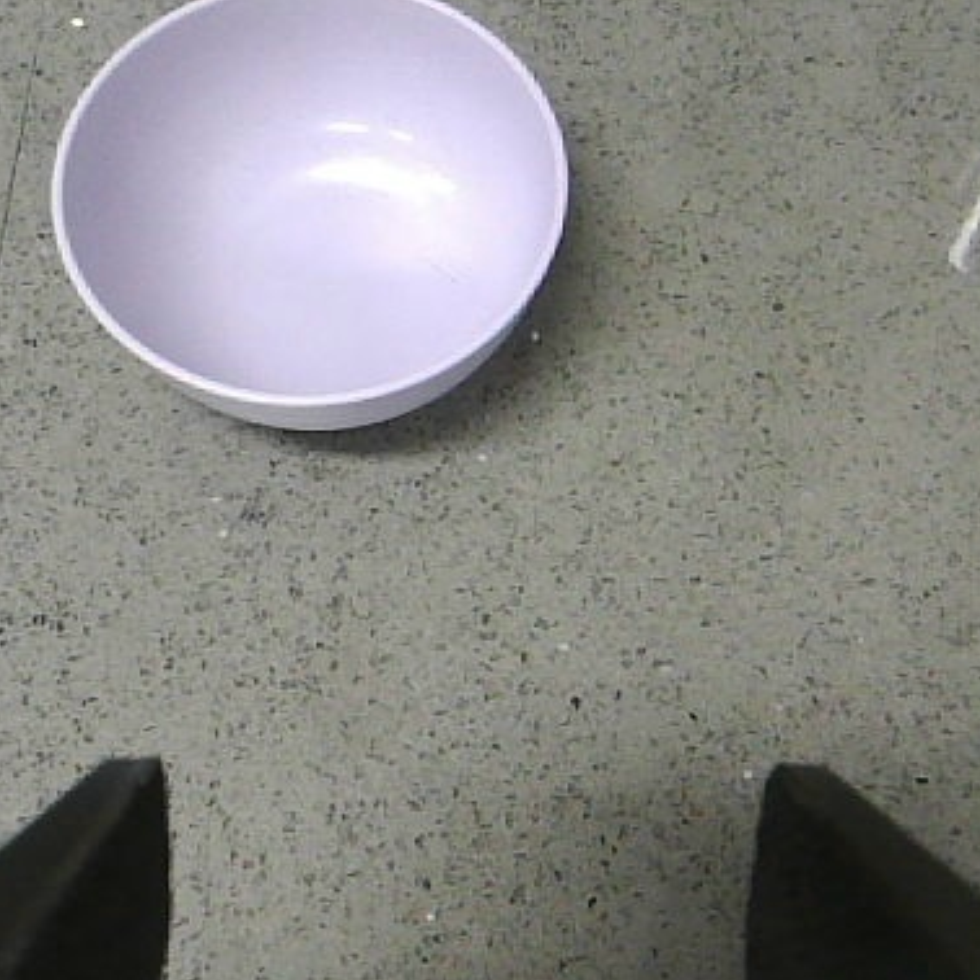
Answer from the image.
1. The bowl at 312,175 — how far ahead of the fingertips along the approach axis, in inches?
11.6in
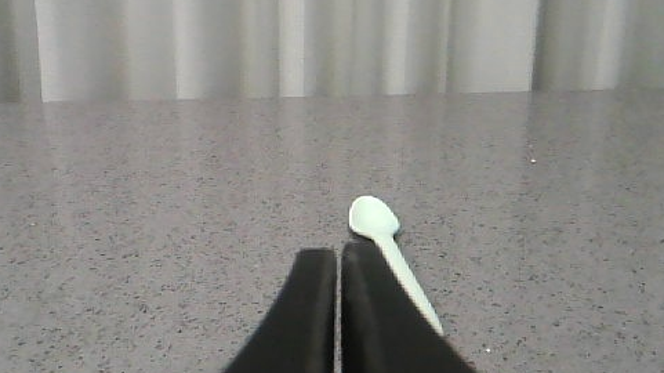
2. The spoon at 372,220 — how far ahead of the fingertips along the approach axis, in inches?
11.3in
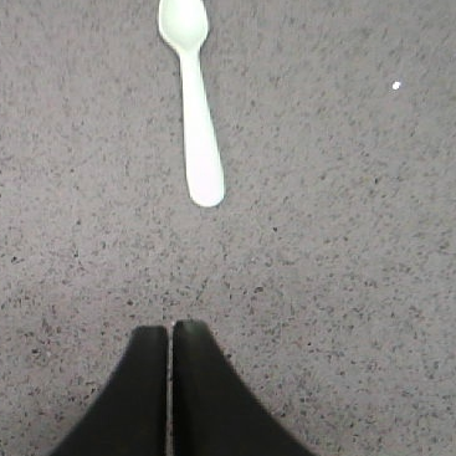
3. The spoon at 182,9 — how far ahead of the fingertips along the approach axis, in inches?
12.4in
